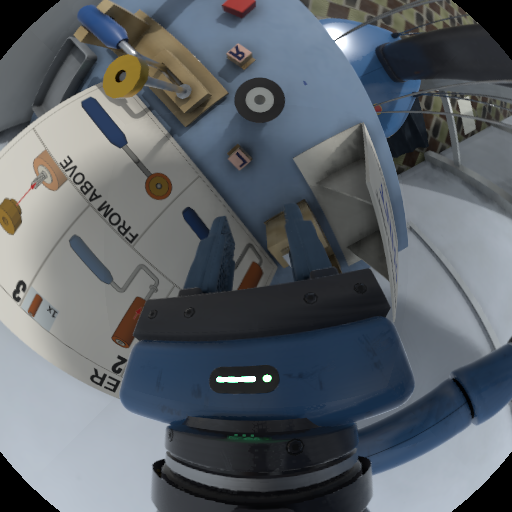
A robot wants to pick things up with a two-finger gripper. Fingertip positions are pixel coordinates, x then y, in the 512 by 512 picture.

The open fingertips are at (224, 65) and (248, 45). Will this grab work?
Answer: Yes

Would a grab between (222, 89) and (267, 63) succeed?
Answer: No

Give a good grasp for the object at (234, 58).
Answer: [[227, 67], [253, 48]]

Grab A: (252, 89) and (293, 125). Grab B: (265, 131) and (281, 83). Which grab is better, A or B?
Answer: B

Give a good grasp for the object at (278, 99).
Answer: [[225, 99], [292, 109]]

